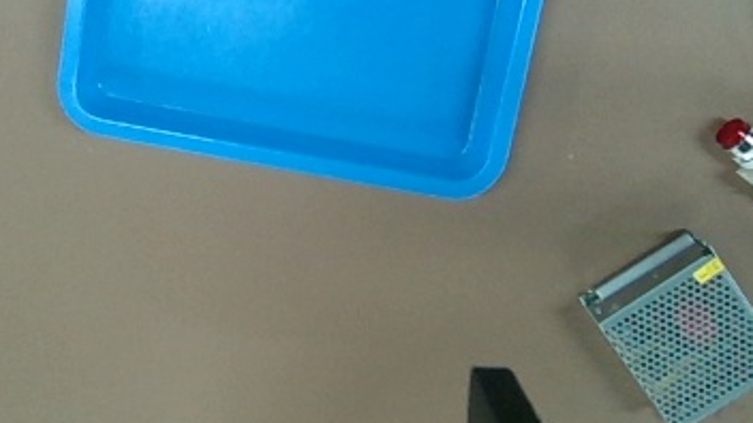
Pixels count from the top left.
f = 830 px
> If a slot were just wide enough for the perforated metal power-supply box at (677, 315) to pass through, could the blue tray at (358, 50) pass through it too?
No
> In a smallest-to-largest lineup, would putting the blue tray at (358, 50) after the perforated metal power-supply box at (677, 315) be a mistake?
No
